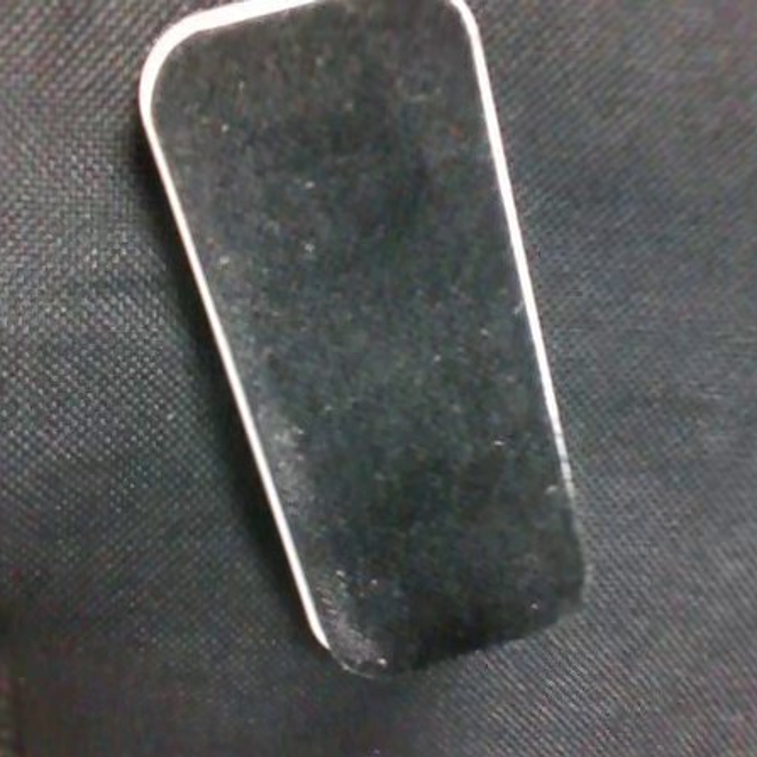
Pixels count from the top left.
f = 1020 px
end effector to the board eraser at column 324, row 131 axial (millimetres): 72
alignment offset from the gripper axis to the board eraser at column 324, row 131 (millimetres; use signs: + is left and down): (13, -53)
